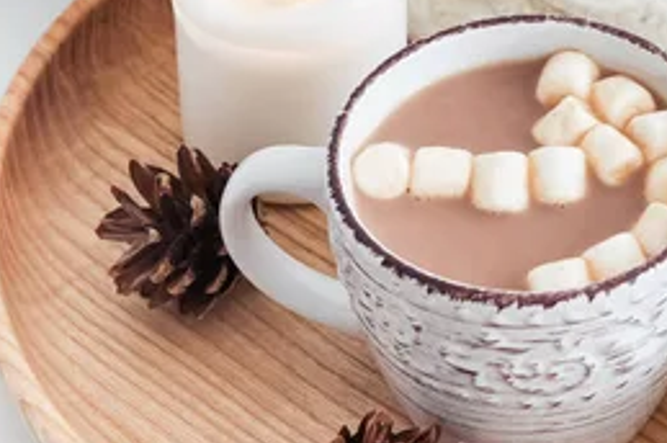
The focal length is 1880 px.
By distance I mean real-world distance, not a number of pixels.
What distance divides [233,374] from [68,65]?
172 mm

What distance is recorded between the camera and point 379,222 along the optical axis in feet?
1.88

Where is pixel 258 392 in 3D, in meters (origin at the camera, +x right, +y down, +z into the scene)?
(-0.03, 0.06, 0.66)

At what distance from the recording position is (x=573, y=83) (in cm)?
61

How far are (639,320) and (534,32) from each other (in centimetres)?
11

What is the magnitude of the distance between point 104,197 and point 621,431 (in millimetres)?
233

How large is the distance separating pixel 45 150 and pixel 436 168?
222 millimetres

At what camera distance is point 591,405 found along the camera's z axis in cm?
59

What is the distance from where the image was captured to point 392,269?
0.55m

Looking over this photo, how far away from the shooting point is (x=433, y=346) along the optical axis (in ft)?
1.86

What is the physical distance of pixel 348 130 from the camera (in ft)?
1.94

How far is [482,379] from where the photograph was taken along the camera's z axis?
571 mm

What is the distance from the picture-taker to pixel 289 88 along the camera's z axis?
0.67m

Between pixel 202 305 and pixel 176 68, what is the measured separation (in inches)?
5.6

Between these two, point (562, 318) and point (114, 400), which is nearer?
point (562, 318)

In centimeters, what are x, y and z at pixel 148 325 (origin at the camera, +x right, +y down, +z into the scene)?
(-7, 4, 68)

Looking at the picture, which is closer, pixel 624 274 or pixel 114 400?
pixel 624 274

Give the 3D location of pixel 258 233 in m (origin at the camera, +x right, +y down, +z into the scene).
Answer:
(-0.02, 0.00, 0.63)

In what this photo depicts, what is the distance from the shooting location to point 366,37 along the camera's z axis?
67 centimetres

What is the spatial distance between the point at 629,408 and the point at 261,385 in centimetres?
13

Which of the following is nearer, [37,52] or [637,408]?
[637,408]
